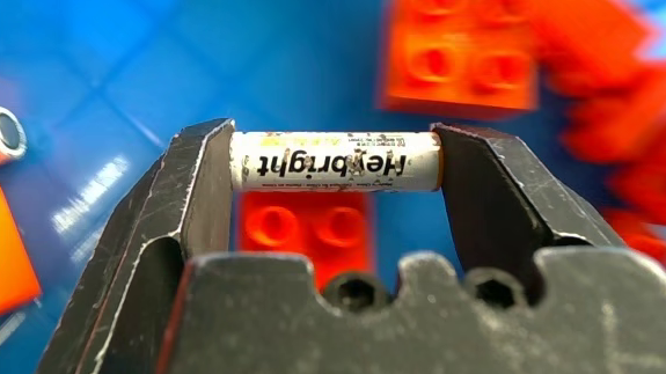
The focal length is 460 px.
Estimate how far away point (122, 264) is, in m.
0.062
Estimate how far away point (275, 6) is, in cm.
12.5
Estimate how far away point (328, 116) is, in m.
0.121
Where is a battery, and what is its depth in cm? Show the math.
Position in the image: (269, 161)
Edge pixels: (231, 161), (441, 161)
Span in pixels = 441 - 231 = 210 px
True span ~ 4.8 cm
Distance = focal length * true span / span in pixels = 460 * 4.8 / 210 = 10.5 cm
